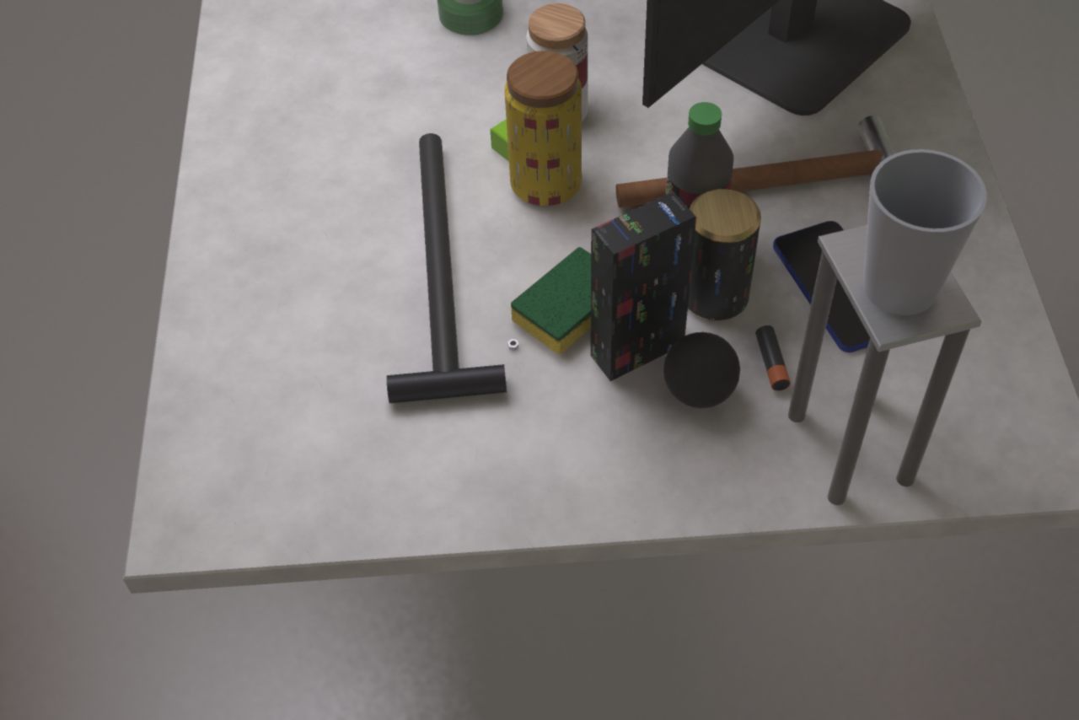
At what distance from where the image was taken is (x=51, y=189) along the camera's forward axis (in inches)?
106.02

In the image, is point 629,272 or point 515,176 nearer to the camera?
point 629,272

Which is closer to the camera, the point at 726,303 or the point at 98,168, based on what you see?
the point at 726,303

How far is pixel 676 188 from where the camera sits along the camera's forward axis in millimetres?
1274

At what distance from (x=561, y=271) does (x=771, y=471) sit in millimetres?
287

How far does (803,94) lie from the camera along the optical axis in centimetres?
148.8

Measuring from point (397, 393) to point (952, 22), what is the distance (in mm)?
2110

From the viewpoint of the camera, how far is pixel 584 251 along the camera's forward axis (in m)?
1.334

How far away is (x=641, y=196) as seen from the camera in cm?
138.8

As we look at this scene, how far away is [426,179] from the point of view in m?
1.406

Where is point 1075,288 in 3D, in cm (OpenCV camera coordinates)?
(98.1, -13.0, 246.7)

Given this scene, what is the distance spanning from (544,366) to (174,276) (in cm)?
39.4

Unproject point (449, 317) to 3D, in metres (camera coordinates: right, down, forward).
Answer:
(-0.086, -0.041, 1.294)

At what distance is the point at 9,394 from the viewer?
7.836ft

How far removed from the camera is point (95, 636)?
2102 millimetres

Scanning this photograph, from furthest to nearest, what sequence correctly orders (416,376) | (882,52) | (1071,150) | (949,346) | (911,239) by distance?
(1071,150) → (882,52) → (416,376) → (949,346) → (911,239)

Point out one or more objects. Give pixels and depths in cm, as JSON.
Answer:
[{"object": "ball", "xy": [701, 370], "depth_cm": 119.9}, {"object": "box", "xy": [641, 284], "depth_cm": 118.0}]

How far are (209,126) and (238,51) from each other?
12.5 cm
